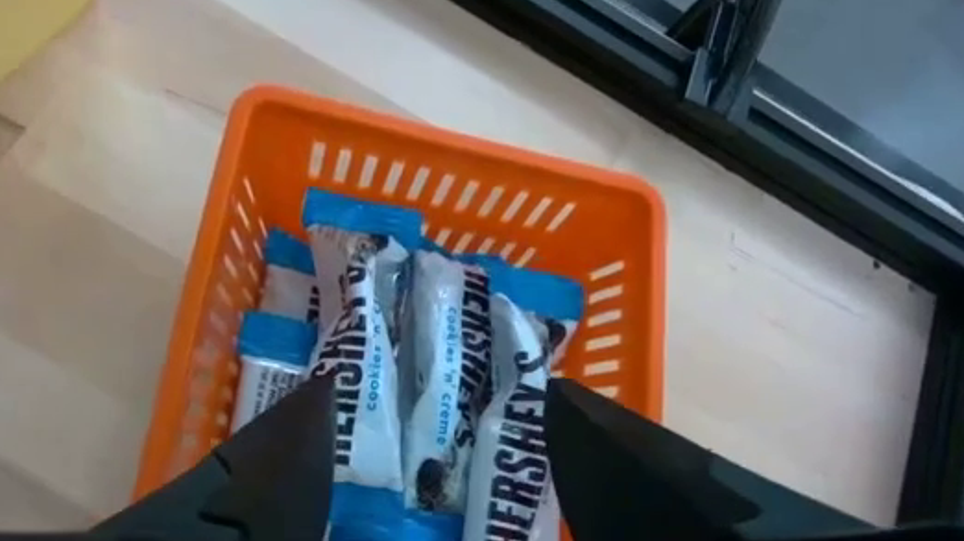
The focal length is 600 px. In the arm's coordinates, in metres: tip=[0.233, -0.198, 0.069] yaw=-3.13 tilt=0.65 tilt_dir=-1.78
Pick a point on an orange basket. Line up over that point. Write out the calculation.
Orange basket: pixel (612, 239)
Going straight down, the gripper lands at: (414, 428)
Gap right in the image ≈ 0.056 m
Gap up in the image ≈ 0.052 m
Image right, in the arm's axes = (cos(yaw), sin(yaw)) = (cos(-3.13), sin(-3.13)) = (-1.000, -0.012)
Image up, in the arm's axes = (-sin(yaw), cos(yaw)) = (0.012, -1.000)
Move = gap right · image right + gap up · image up = 0.056 · (-1.000, -0.012) + 0.052 · (0.012, -1.000) = (-0.055, -0.053) m
Goal = tip + move = (0.233, -0.198) + (-0.055, -0.053) = (0.178, -0.251) m
Distance to move = √((-0.055)² + (-0.053)²) = 0.076 m
Lined up before moving (within 0.02 m)? 0.076 ≥ 0.02, so no
